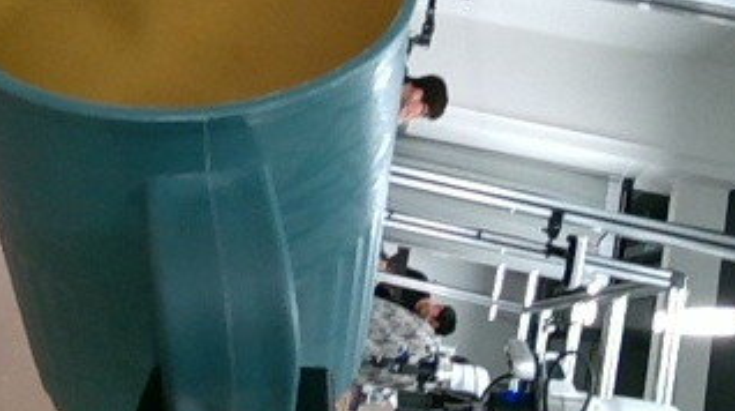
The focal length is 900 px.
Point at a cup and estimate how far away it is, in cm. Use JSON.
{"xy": [183, 81], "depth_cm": 19.4}
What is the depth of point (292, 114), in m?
0.124
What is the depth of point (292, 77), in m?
0.188
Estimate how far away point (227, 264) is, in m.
0.116
